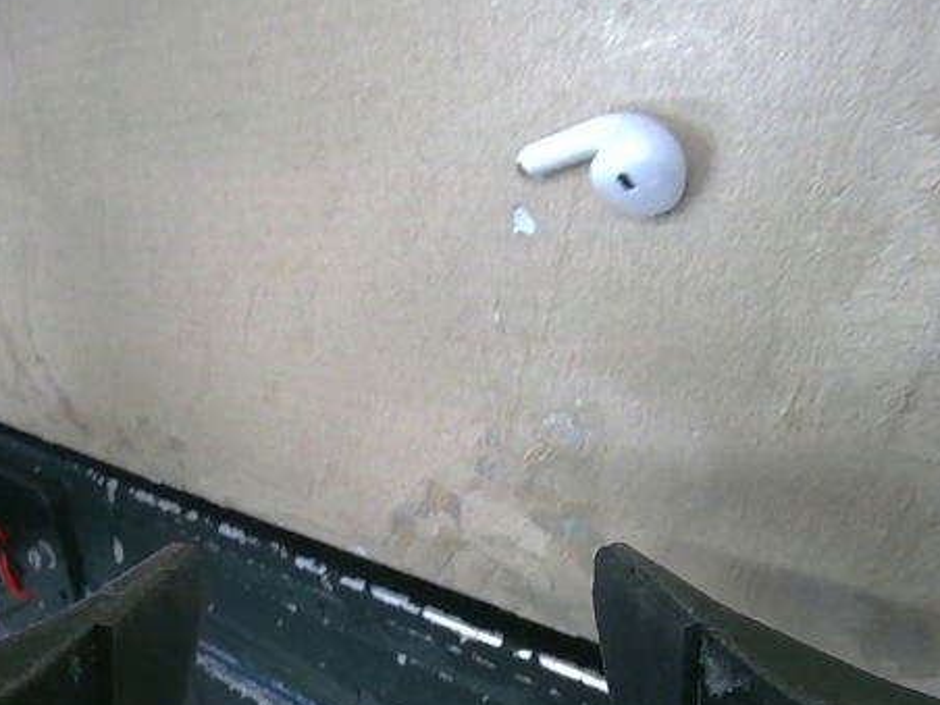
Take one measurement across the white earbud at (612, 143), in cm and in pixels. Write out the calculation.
Physical size ≈ 1.4 cm
Opposite edges: (595, 188), (626, 110)
Size in pixels = √((626 - 595)² + (188 - 110)²) = 84 px
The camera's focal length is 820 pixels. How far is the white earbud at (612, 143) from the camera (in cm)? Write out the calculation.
Depth = focal length · physical size / size in pixels = 820 · 1.4 / 84 = 13.7 cm
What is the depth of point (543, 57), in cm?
15.0
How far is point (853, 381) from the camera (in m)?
0.137
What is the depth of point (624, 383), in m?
0.165
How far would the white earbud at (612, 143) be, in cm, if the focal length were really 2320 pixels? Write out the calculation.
Depth = focal length · physical size / size in pixels = 2320 · 1.4 / 84 = 38.7 cm
